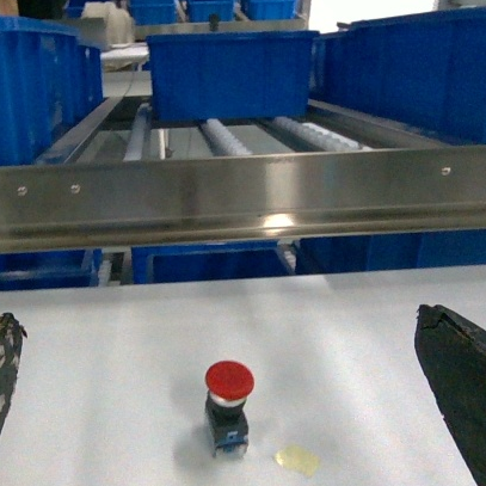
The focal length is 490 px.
end effector move to the red button at pixel [229, 405] (L/R, U/D, F/B) = right by 2.9 cm, down by 23.9 cm and forward by 16.6 cm
